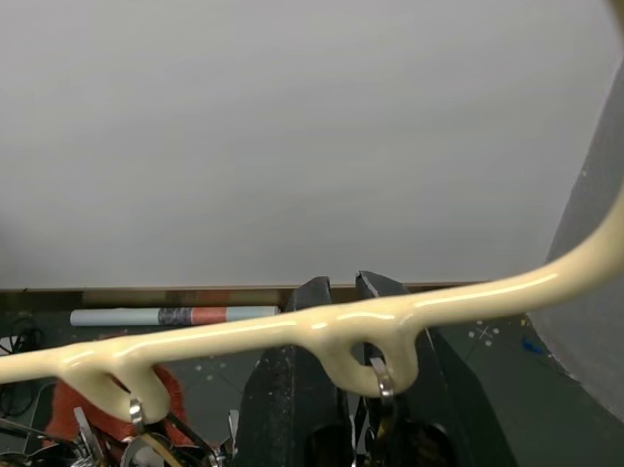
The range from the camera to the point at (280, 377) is 6.4 centimetres.
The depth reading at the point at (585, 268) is 6.3 centimetres.
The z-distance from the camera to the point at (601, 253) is 6.2 centimetres.
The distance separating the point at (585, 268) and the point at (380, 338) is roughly 3.2 centimetres.
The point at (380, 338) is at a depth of 6.0 centimetres.
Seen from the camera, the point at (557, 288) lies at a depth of 6.4 centimetres.
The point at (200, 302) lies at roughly 115.7 centimetres from the camera.
